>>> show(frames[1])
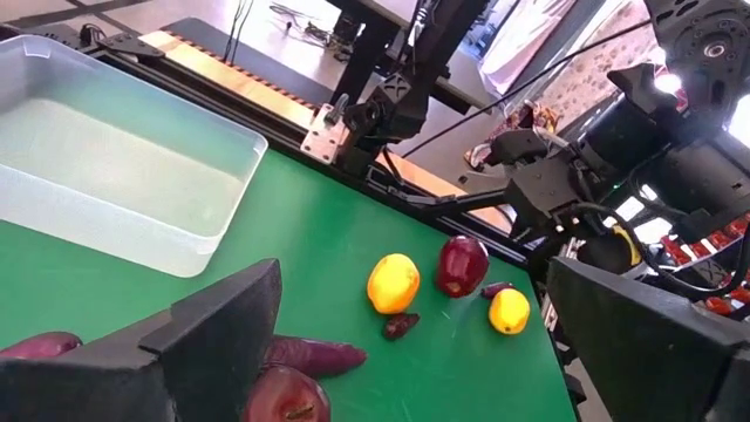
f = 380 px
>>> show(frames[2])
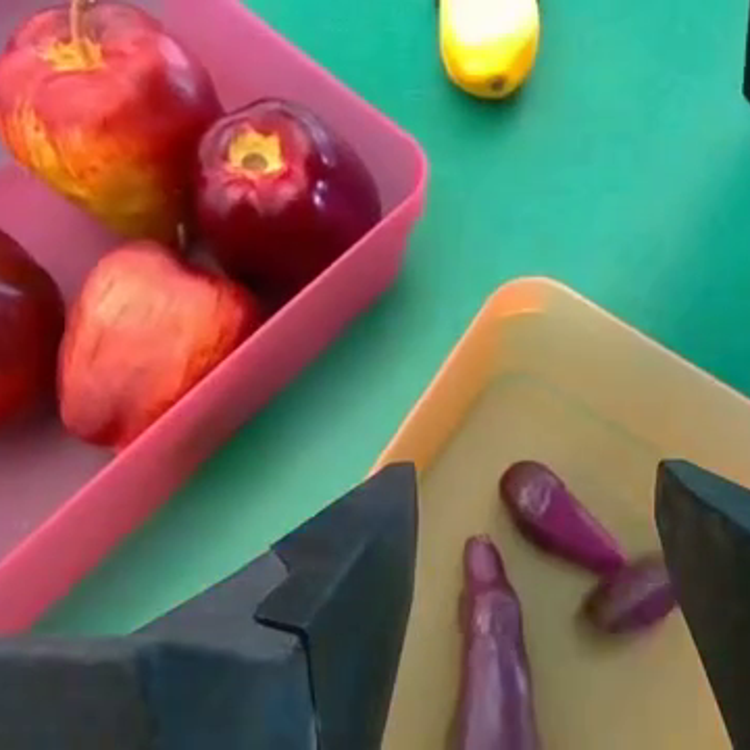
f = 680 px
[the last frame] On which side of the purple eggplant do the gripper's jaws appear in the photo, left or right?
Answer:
left
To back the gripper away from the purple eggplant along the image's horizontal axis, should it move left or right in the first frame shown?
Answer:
right
